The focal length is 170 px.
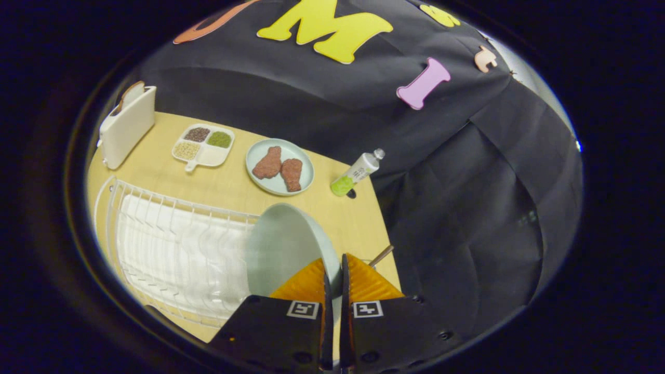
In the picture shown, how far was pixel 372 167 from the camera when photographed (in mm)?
444

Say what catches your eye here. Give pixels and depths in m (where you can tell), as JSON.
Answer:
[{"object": "wooden table", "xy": [228, 187], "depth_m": 0.351}, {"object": "thin brown handle", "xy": [382, 255], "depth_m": 0.308}, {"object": "tilted tube", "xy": [358, 171], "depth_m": 0.457}, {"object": "pale green plate", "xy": [282, 246], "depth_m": 0.209}, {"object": "white wire dish rack", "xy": [171, 249]}, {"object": "white toaster", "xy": [127, 124]}]

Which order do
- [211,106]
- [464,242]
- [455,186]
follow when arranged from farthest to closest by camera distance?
[455,186], [464,242], [211,106]

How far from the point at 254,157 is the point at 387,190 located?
2.694ft

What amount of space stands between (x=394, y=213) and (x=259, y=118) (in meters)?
0.896

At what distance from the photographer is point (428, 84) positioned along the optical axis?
46.1 cm

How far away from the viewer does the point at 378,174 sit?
945mm

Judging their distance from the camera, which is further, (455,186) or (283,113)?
(455,186)

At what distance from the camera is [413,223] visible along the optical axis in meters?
0.851

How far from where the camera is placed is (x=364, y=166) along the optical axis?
1.453ft

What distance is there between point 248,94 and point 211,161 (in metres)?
0.286

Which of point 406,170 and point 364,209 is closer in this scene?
point 364,209

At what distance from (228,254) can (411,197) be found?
914 mm

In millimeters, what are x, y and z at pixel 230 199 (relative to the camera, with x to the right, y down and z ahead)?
(-251, 21, 337)

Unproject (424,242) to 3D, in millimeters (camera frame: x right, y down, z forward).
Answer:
(468, 312, 769)

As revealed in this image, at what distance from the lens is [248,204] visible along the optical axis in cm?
36.2

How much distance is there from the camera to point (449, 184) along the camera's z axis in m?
0.739

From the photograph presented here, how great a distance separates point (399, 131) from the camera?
2.267ft
